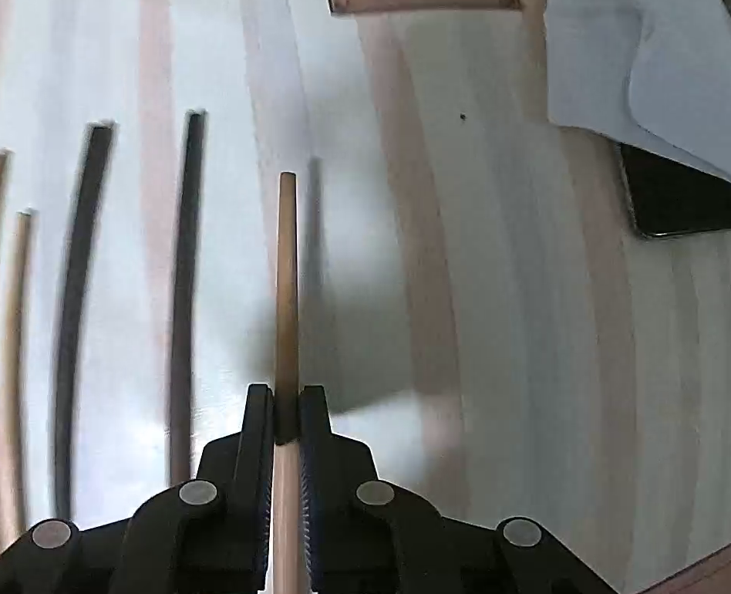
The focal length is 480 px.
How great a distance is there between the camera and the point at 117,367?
126 millimetres

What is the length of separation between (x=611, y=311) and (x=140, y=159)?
0.151m

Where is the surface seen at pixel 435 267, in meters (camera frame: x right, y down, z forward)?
(0.019, -0.008, 0.131)

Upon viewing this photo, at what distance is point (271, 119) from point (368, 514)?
10.9 cm

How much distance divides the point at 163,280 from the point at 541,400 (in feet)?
0.376

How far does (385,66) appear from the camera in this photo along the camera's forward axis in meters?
0.134

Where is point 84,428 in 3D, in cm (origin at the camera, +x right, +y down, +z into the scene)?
(-8.4, 4.2, 12.4)

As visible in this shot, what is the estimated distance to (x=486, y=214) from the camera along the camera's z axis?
0.133 metres

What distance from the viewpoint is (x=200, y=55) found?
132 millimetres

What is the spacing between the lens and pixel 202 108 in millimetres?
131

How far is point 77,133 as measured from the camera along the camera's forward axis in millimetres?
129

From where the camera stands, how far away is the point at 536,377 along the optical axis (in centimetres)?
13.1

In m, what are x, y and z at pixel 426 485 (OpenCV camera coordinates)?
(0.019, 0.053, 0.128)

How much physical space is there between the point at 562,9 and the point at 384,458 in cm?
15.8

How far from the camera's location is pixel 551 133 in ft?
0.442

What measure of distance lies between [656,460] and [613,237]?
0.244 feet

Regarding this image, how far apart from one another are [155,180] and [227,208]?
0.082 feet

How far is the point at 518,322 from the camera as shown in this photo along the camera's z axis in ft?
0.431
